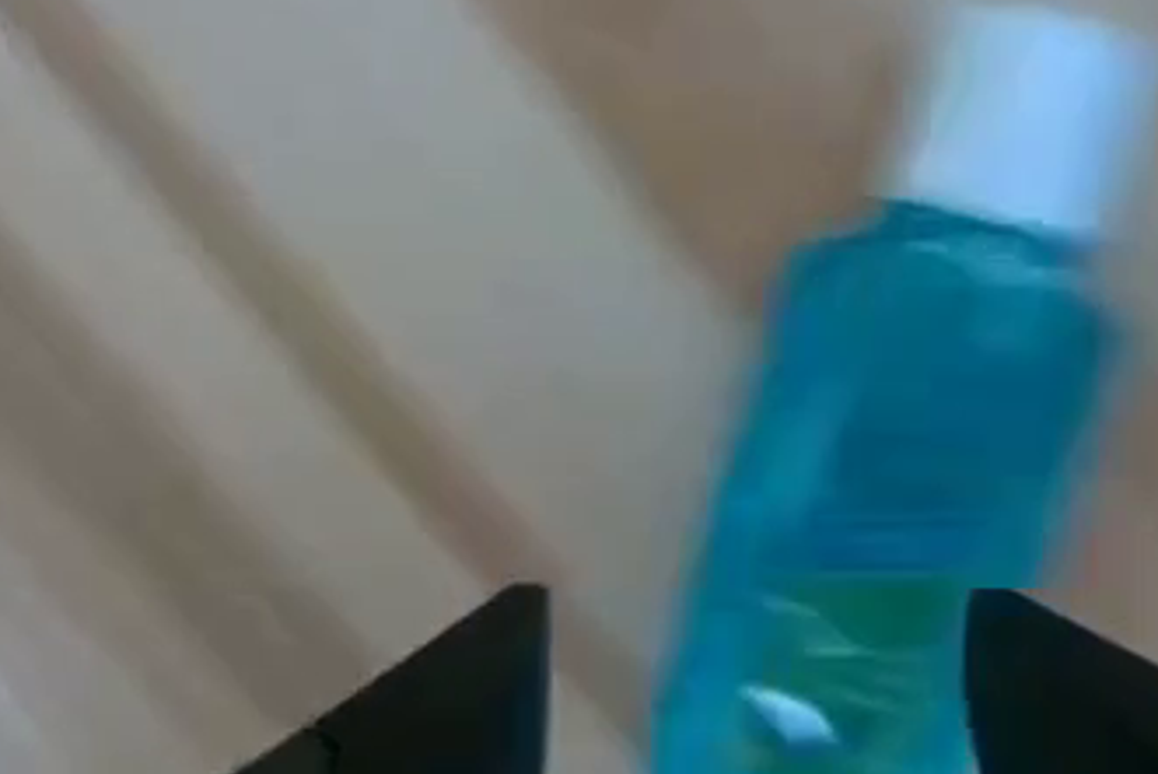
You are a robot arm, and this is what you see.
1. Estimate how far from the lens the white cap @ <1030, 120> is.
4.6 in
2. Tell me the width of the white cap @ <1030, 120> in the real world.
1.1 in
